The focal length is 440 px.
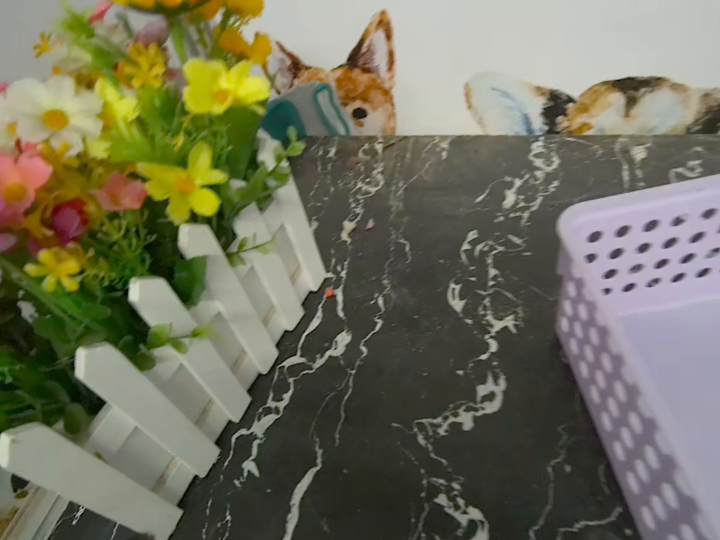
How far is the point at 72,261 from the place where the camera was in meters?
0.147

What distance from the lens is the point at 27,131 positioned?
17.6cm

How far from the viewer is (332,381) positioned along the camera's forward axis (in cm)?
28.8

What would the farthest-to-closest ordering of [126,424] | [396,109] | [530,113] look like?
[396,109], [530,113], [126,424]

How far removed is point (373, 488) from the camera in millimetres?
237

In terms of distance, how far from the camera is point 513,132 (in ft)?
1.488

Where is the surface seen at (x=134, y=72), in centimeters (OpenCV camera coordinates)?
(-9.0, -7.3, 18.4)

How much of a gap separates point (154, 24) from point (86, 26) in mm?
25

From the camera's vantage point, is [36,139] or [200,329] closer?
[36,139]

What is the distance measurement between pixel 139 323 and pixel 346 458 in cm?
13.2

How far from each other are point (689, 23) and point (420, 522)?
40.4cm

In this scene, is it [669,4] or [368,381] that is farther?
[669,4]

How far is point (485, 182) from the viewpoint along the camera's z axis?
39.2 cm

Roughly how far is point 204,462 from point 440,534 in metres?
0.143

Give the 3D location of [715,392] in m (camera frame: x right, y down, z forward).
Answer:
(0.197, 0.064, 0.231)

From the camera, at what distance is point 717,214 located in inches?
9.06

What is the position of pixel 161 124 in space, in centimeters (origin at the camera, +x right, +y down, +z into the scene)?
(-8.2, -5.5, 18.9)

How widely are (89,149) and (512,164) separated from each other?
33.1 centimetres

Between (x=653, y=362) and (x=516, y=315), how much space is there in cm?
8.3

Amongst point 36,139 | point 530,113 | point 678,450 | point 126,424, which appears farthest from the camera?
point 530,113

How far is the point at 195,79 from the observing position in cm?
17.6

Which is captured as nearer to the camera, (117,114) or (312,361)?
(117,114)

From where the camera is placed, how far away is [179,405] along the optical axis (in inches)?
9.32
